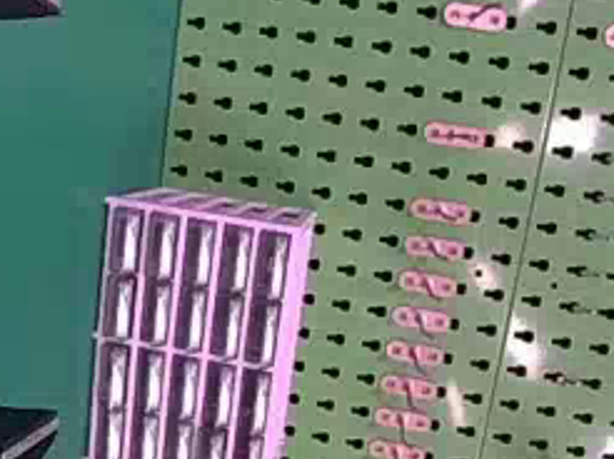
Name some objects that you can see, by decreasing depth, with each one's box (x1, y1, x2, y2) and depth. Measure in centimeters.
1. pink pegboard hook: [374, 407, 434, 434]; 75.7 cm
2. pink pegboard hook: [382, 374, 439, 402]; 74.8 cm
3. pink pegboard hook: [387, 339, 444, 367]; 74.2 cm
4. pink pegboard hook: [392, 307, 452, 334]; 73.5 cm
5. pink pegboard hook: [399, 269, 459, 299]; 72.8 cm
6. pink pegboard hook: [407, 237, 469, 262]; 71.8 cm
7. pink pegboard hook: [409, 197, 479, 227]; 71.4 cm
8. pink pegboard hook: [424, 122, 494, 150]; 70.0 cm
9. pink pegboard hook: [444, 2, 509, 32]; 67.5 cm

